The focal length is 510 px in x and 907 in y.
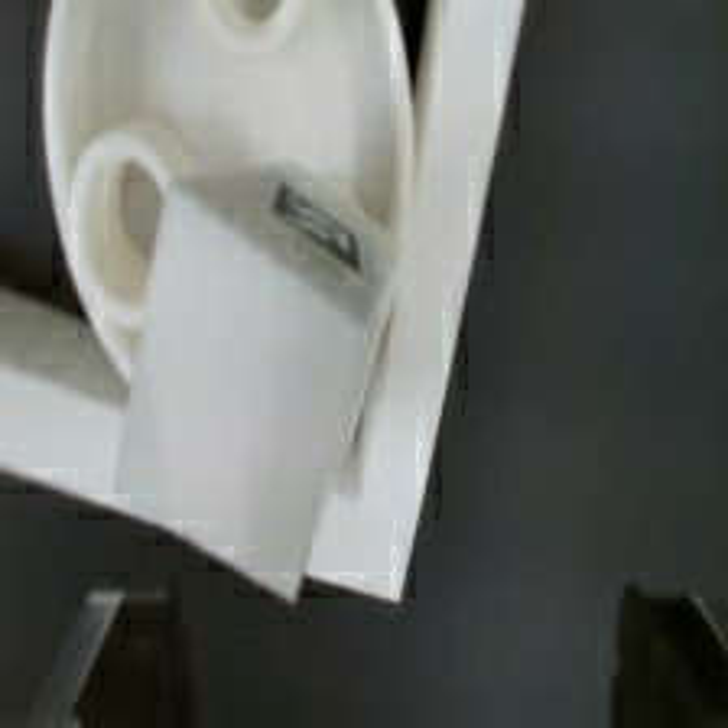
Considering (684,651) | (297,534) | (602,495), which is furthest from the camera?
(602,495)

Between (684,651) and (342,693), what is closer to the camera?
(684,651)

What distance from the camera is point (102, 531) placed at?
0.198 meters

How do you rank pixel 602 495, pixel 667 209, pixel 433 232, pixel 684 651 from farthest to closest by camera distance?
pixel 602 495
pixel 667 209
pixel 433 232
pixel 684 651

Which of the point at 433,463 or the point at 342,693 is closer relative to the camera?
the point at 433,463

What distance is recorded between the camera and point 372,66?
0.160 m

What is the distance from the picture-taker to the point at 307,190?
135 millimetres

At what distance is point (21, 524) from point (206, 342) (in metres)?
0.153

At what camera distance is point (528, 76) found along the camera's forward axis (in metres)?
0.174

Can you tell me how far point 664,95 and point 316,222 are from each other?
13.3cm

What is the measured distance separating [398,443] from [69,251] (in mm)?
102

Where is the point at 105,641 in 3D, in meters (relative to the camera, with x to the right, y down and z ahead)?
(-0.036, 0.022, 0.070)

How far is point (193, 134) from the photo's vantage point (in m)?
0.162

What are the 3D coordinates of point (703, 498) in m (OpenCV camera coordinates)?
(0.140, 0.033, 0.215)

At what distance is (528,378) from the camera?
0.198 m

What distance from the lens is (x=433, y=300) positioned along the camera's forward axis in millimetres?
157

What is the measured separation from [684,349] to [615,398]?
0.028 m

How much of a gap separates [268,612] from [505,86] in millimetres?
146

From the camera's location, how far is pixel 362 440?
0.178m

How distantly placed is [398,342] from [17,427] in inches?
4.58

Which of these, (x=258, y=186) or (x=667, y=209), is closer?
(x=258, y=186)

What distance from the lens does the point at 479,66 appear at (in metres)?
0.143

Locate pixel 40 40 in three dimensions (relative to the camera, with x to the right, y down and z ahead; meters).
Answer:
(-0.103, -0.056, 0.161)
